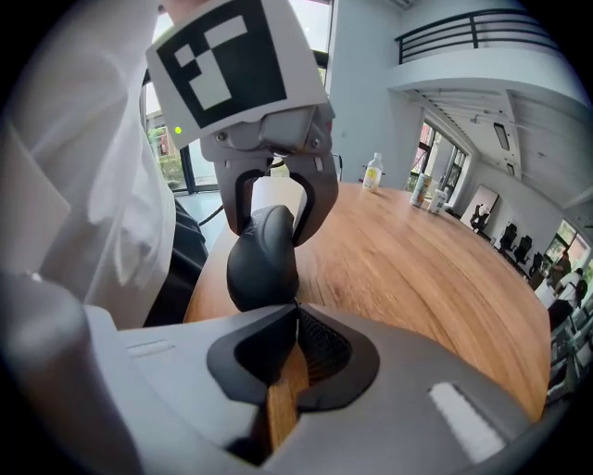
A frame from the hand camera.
What's the z-distance of pixel (275, 216) from the camera?
approx. 15.9 cm
Compare the depth of pixel (339, 162) and pixel (425, 273). Which is farther?
pixel (339, 162)
What's the distance to pixel (334, 249) from the camera position?
approx. 23.6 cm
